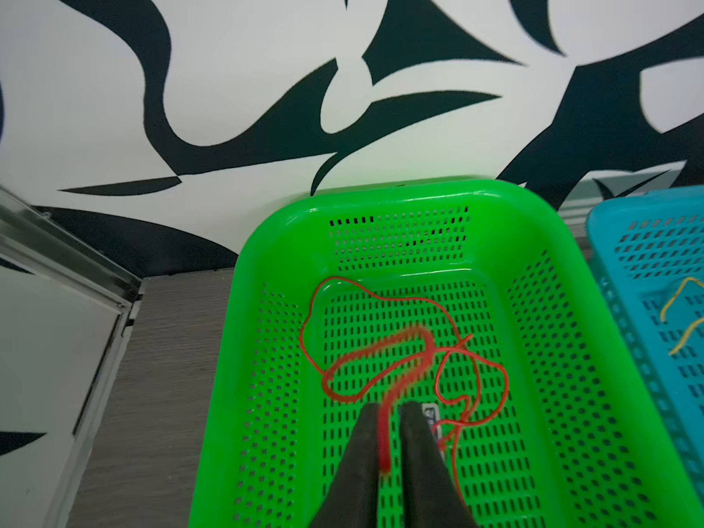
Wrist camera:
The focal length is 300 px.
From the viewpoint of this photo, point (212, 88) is 212 mm away.
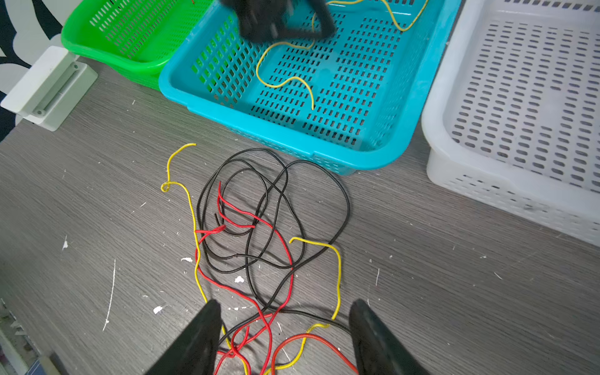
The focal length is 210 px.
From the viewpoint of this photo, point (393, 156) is 146 mm away.
